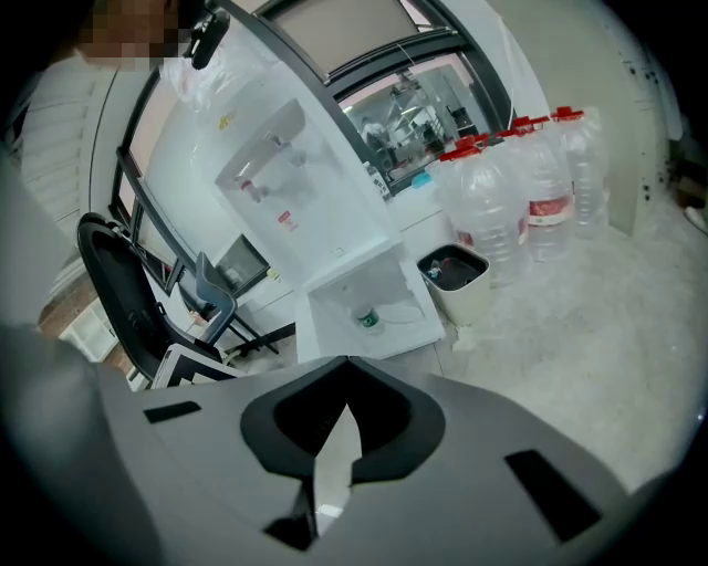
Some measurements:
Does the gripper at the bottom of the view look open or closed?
Mostly closed
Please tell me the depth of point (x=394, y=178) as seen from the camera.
~919 millimeters
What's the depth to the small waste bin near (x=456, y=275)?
~514 millimeters
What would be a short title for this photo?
Office water dispenser corner
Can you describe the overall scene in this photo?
A wide-angle, tilted view shows an indoor corner with a white water dispenser whose lower compartment is open, holding a small bottle. Beside it are a small bin with a dark inside and a group of large clear plastic bottles with red caps, with chairs on the other side. Interior windows behind them look into another room, and a gray and black gripper fills the foreground.
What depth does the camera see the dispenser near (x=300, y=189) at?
~313 millimeters
